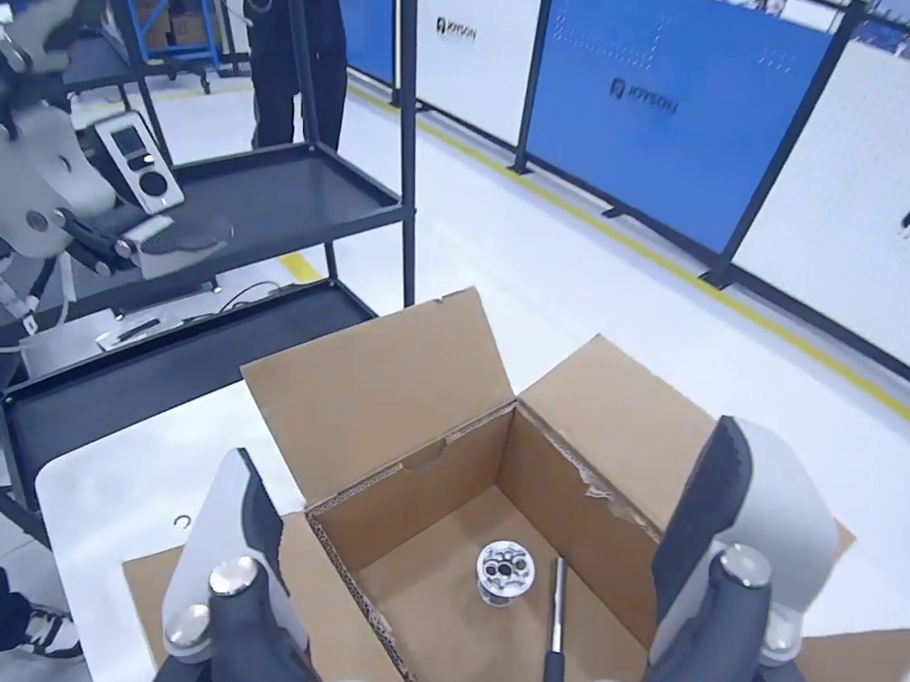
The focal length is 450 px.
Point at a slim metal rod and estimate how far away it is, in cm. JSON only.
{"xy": [555, 618], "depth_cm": 46.0}
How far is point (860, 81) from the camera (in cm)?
144.2
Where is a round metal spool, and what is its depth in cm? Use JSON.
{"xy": [504, 570], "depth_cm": 44.2}
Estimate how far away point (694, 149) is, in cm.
193.1
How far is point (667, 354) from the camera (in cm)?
175.0
